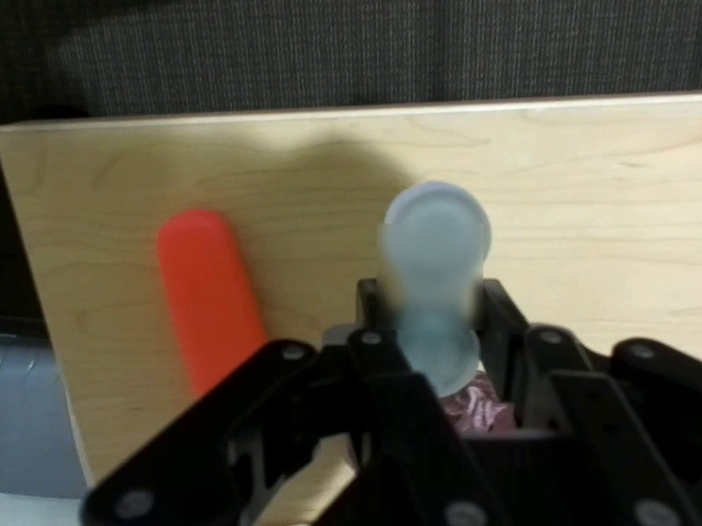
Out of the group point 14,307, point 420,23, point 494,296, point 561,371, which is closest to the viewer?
point 561,371

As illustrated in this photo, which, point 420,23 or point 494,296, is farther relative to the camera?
point 420,23

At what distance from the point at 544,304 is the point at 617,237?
0.046m

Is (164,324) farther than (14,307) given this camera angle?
No

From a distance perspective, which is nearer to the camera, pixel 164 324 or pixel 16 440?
pixel 164 324

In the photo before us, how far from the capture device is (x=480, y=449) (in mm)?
93

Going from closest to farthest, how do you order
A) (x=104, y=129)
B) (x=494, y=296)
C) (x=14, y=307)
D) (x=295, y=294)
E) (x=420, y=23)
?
(x=494, y=296) < (x=104, y=129) < (x=295, y=294) < (x=14, y=307) < (x=420, y=23)

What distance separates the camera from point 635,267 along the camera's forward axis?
26.1 centimetres

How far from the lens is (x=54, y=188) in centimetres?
24.5

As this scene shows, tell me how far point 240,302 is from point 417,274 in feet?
0.373

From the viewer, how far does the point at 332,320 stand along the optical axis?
0.271 metres

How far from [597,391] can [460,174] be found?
157mm

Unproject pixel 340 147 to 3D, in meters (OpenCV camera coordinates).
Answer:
(-0.005, -0.051, 0.239)

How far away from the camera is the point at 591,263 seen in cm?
26.0

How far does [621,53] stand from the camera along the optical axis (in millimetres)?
964

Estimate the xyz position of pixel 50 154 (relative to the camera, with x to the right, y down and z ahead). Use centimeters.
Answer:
(-13.7, -4.9, 24.0)

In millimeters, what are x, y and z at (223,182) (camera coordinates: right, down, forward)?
(-59, -37, 245)

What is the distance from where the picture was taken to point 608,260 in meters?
0.260

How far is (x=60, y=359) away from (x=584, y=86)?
0.978 meters

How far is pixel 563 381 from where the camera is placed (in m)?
0.104

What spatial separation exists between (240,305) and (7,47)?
0.992m

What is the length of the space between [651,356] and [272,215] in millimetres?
172

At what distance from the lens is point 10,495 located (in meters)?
1.102
